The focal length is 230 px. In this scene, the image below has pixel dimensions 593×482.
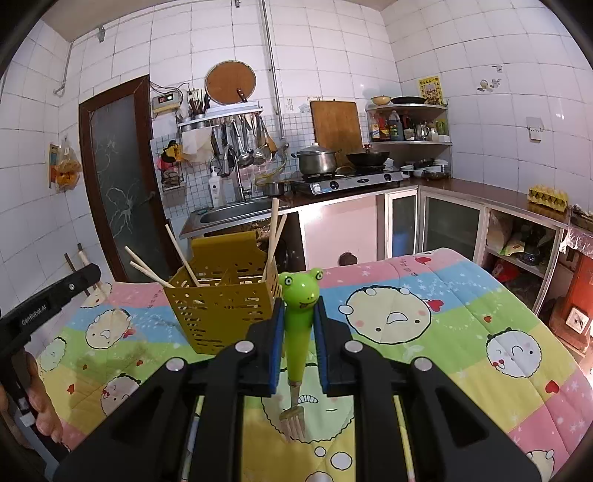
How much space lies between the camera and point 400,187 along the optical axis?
1381 mm

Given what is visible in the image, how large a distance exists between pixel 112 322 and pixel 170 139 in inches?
53.62

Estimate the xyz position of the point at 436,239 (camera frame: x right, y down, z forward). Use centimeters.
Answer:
(98.5, -2.7, 141.2)

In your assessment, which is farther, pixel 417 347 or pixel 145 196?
pixel 145 196

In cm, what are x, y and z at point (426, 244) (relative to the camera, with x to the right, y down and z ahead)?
(95.8, 1.0, 150.7)

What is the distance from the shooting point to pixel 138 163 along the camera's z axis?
4.171 ft

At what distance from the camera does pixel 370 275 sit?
444 mm

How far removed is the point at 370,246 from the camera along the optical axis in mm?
1509

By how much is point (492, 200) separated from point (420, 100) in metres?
1.101

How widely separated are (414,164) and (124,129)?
95.46 inches

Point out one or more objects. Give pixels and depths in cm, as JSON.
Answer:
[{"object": "green frog fork", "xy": [298, 326], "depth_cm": 11.4}, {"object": "blanket", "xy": [445, 334], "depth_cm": 26.3}, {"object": "basket", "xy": [222, 308], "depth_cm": 27.6}]

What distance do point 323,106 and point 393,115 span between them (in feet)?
2.046

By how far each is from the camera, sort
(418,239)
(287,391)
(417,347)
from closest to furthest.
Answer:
(287,391), (417,347), (418,239)

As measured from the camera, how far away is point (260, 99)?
141.6 centimetres

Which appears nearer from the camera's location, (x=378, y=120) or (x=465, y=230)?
(x=465, y=230)

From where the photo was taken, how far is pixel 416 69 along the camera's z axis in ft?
4.852

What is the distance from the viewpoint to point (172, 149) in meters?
1.158

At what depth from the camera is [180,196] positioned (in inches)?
57.02
